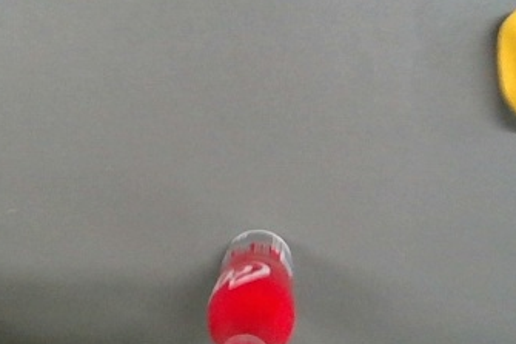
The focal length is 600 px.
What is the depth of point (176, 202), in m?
0.46
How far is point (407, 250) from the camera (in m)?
0.45
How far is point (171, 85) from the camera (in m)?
0.44
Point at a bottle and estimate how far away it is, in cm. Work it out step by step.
Location: (251, 303)
Edge pixels: (208, 320), (294, 320)
Size in the image = 294 - 208 = 86 px
Physical size ≈ 4.8 cm
Depth = focal length × physical size / size in the image = 600 × 4.8 / 86 = 33.5 cm
